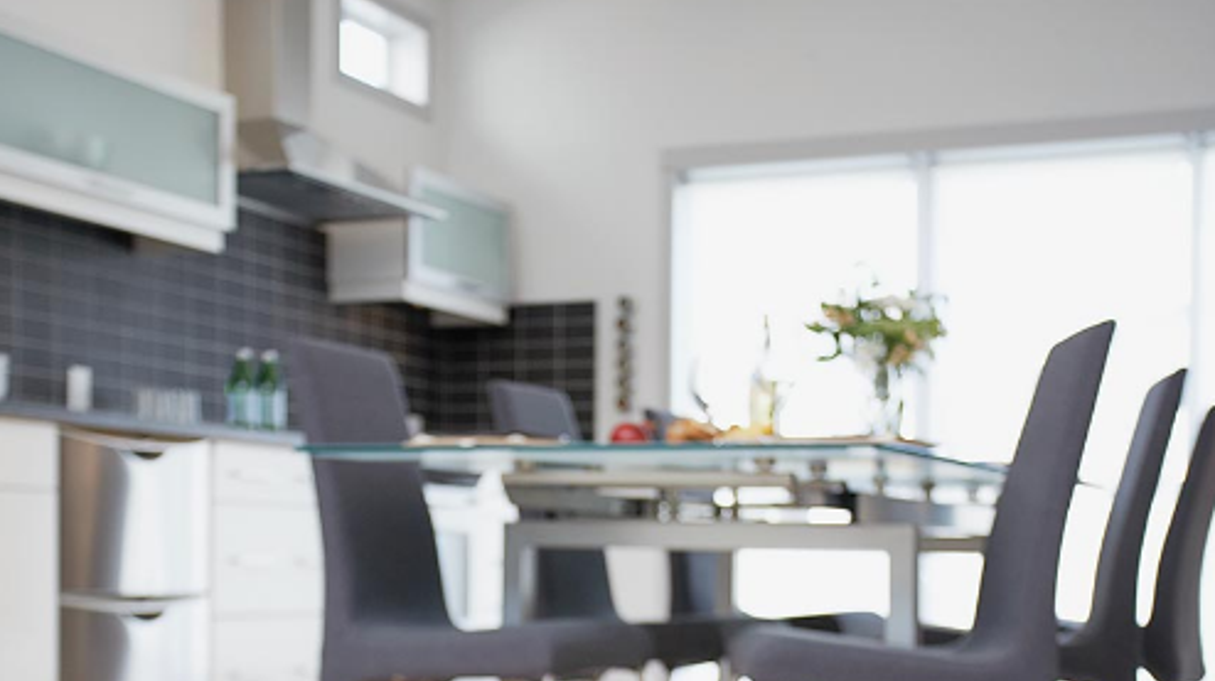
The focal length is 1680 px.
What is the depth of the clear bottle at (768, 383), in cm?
331.2
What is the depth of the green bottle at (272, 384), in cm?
564.1
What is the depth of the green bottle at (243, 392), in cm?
549.6
